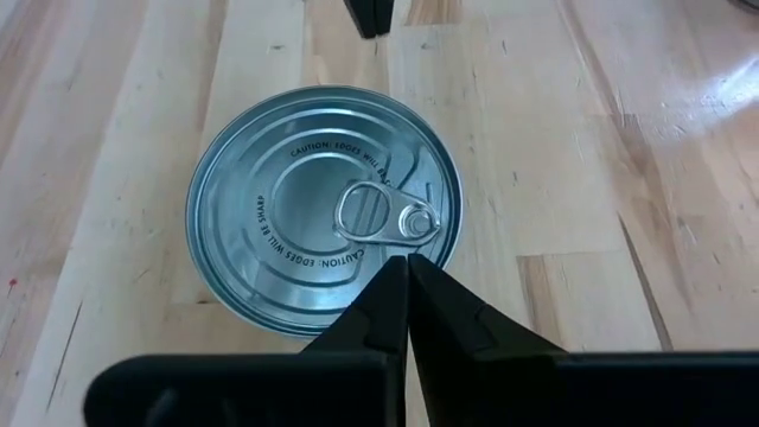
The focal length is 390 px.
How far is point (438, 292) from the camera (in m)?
0.080
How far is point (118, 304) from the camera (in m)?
0.142
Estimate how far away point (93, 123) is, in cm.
17.7
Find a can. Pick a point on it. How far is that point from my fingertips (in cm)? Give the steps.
Where the fingertips would meet: at (415, 276), depth ≈ 10.9 cm
Can: at (325, 195), depth ≈ 13.0 cm
Ahead = object depth − fingertip depth = 13.0 − 10.9 = 2.1 cm
Right of the fingertips ≈ -2.8 cm
Down from the fingertips ≈ -2.4 cm
Distance = √(ahead² + right² + down²) = √(2.1² + (-2.8)² + (-2.4)²) = 4.2 cm
